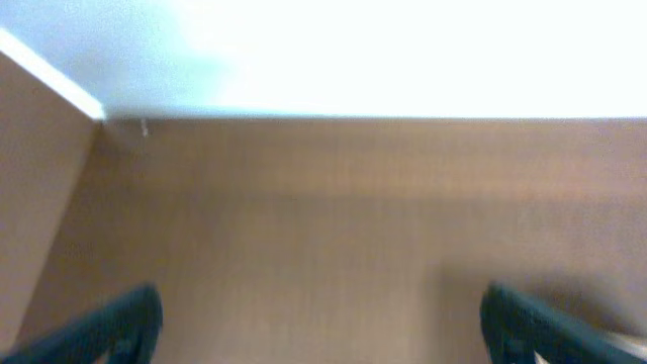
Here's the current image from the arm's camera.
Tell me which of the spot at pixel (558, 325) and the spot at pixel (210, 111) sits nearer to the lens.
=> The spot at pixel (558, 325).
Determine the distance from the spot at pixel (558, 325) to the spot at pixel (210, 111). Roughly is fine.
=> I'd say 63 cm.
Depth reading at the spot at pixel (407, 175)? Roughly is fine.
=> 53 cm, roughly.
